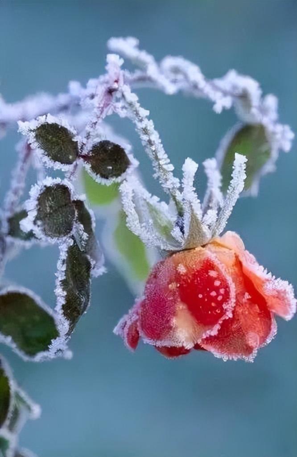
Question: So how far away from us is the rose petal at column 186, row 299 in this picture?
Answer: 0.240 m.

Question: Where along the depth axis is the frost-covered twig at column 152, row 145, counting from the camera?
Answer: Roughly 0.247 m from the viewpoint.

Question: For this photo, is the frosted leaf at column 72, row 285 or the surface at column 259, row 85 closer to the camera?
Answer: The frosted leaf at column 72, row 285 is closest.

